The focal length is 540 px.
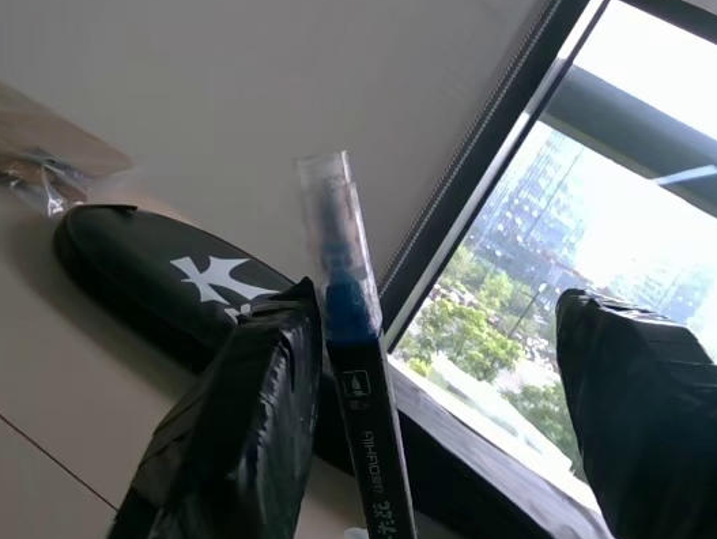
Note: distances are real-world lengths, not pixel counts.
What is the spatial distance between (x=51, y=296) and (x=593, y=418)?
346 mm

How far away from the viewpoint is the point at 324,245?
9.3cm

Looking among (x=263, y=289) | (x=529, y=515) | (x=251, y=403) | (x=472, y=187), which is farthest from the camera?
(x=472, y=187)

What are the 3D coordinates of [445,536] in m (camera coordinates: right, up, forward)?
(0.051, -0.157, 0.312)

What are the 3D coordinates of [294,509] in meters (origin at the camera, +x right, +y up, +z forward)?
(-0.009, -0.034, 0.077)

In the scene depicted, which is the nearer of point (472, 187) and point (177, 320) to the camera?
point (177, 320)

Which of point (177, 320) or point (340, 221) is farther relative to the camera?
point (177, 320)

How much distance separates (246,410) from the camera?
6.2cm

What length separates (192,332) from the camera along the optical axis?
317 mm

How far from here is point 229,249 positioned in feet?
1.597

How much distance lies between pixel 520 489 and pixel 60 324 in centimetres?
29.1

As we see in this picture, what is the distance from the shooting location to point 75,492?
211 millimetres

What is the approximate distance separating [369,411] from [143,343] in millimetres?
275

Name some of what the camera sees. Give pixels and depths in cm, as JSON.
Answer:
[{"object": "blue-capped pen", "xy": [354, 384], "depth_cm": 9.7}]

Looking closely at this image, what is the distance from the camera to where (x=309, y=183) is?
0.301ft

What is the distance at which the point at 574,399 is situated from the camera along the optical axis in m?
0.087

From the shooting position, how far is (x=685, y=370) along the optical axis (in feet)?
0.211

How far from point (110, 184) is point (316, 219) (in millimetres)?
471
